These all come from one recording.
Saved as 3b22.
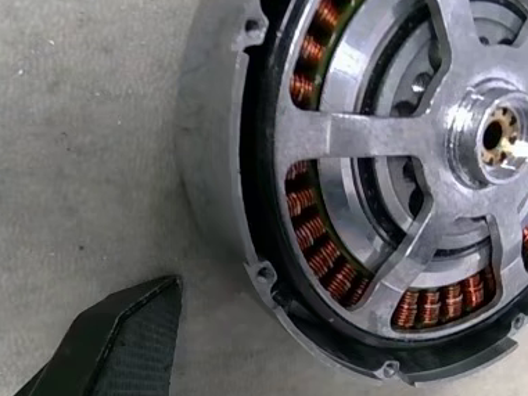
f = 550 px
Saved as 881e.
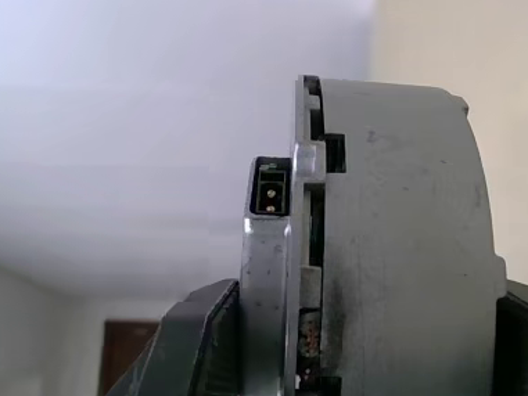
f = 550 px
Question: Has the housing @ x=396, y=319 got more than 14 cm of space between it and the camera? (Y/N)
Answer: N

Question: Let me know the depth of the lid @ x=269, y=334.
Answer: 8.6 cm

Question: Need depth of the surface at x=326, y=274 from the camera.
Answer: 8.1 cm

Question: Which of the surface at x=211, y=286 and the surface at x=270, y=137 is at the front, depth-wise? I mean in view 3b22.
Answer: the surface at x=270, y=137

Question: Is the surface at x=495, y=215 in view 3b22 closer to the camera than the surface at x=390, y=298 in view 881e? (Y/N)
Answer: N

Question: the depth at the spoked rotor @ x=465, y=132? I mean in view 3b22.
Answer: 9.3 cm

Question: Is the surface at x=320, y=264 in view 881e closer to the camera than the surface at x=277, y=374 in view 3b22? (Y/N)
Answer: Y

